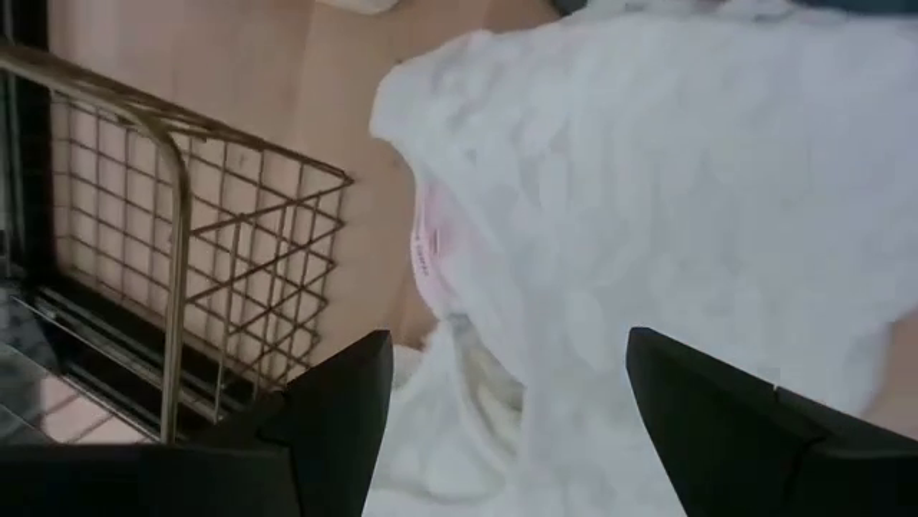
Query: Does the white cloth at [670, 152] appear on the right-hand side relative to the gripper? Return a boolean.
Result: True
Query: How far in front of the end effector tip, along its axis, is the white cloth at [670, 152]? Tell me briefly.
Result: Around 0.102 m forward.
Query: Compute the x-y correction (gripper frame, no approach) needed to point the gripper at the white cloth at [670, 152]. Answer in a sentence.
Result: Go 0.077 m right and 0.033 m up.
